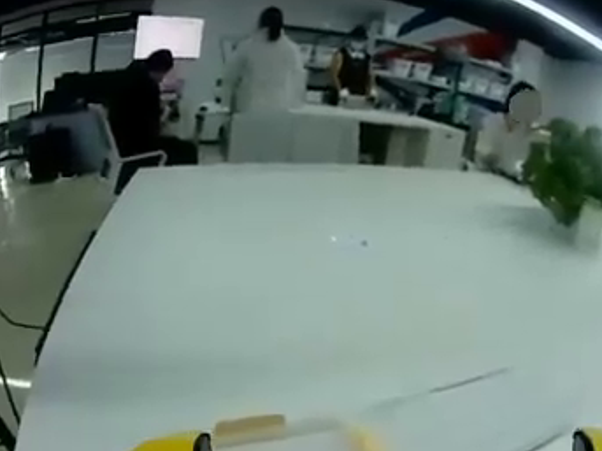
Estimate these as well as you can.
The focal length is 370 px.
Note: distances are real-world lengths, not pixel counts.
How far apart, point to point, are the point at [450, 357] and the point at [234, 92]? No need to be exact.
roughly 2.5 m
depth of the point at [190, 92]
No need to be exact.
4.6 m from the camera.
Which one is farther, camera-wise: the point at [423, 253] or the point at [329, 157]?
The point at [329, 157] sits farther back.
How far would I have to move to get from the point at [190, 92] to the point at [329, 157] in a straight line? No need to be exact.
4.0 m or so.
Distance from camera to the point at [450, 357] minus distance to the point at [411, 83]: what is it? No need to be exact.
Looks like -4.5 m.
